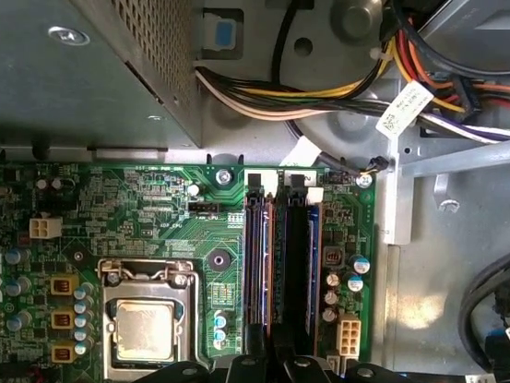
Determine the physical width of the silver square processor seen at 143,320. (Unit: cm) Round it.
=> About 3cm.
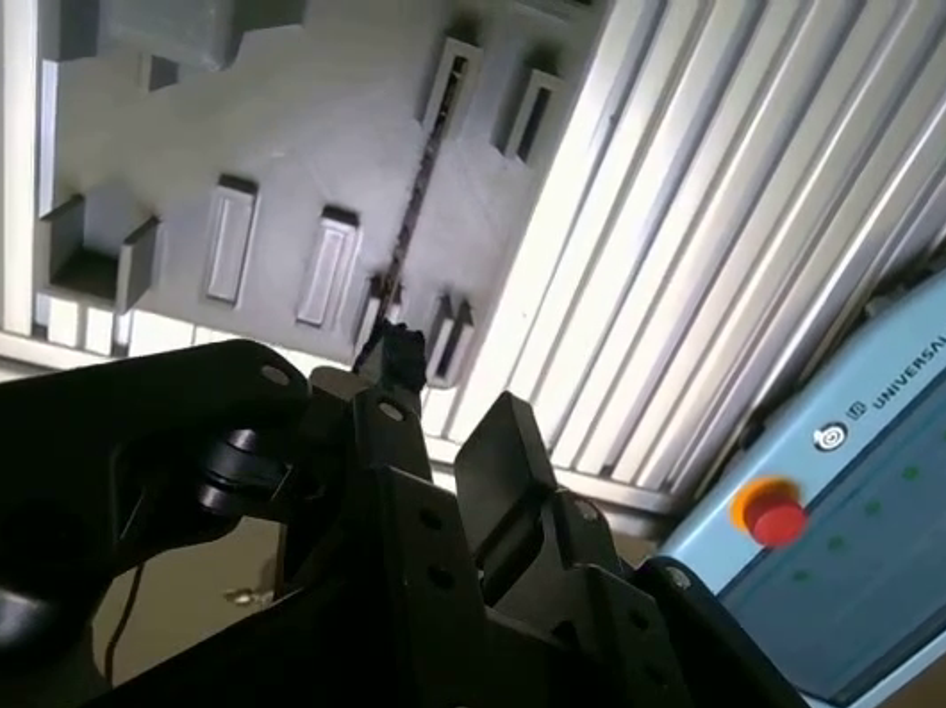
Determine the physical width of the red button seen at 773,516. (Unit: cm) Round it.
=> About 3cm.
